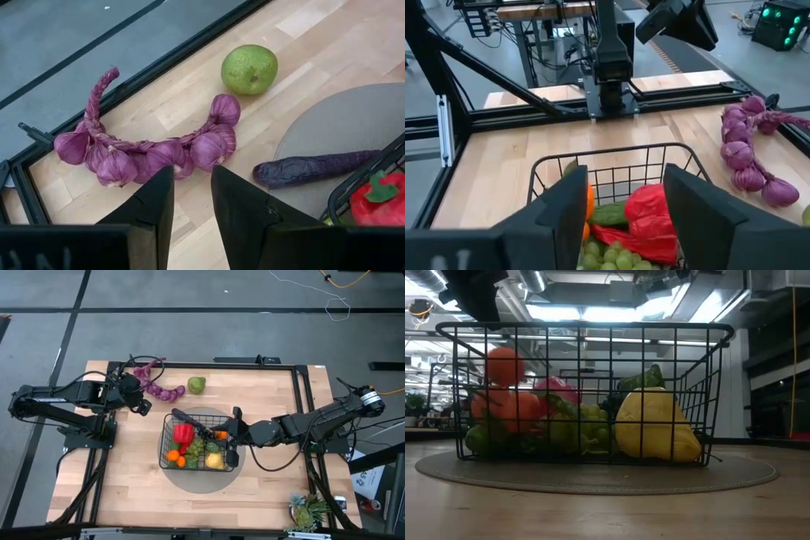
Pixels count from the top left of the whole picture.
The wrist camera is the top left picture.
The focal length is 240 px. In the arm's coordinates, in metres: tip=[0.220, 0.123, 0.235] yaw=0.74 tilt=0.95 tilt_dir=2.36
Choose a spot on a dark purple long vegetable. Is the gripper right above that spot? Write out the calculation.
Dark purple long vegetable: pixel (316, 167)
Going straight down, the gripper lands at: (190, 258)
Error right in the picture ≈ 0.161 m
Error up in the picture ≈ 0.092 m
Picture right, in the arm's axes = (cos(yaw), sin(yaw)) = (cos(0.74), sin(0.74)) = (0.738, 0.674)
Picture up, in the arm's axes = (-sin(yaw), cos(yaw)) = (-0.674, 0.738)
Move = error right · picture right + error up · picture up = 0.161 · (0.738, 0.674) + 0.092 · (-0.674, 0.738) = (0.057, 0.176) m
Goal = tip + move = (0.220, 0.123) + (0.057, 0.176) = (0.277, 0.299) m
Distance to move = √(0.057² + 0.176²) = 0.185 m
Lined up (within 0.02 m)? 0.185 ≥ 0.02, so no
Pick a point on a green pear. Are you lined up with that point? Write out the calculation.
Green pear: pixel (249, 69)
Going straight down, the gripper lands at: (190, 258)
Error right in the picture ≈ 0.096 m
Error up in the picture ≈ 0.227 m
Picture right, in the arm's axes = (cos(yaw), sin(yaw)) = (cos(0.74), sin(0.74)) = (0.738, 0.674)
Picture up, in the arm's axes = (-sin(yaw), cos(yaw)) = (-0.674, 0.738)
Move = error right · picture right + error up · picture up = 0.096 · (0.738, 0.674) + 0.227 · (-0.674, 0.738) = (-0.082, 0.232) m
Goal = tip + move = (0.220, 0.123) + (-0.082, 0.232) = (0.138, 0.355) m
Distance to move = √((-0.082)² + 0.232²) = 0.246 m
Lined up (within 0.02 m)? 0.246 ≥ 0.02, so no
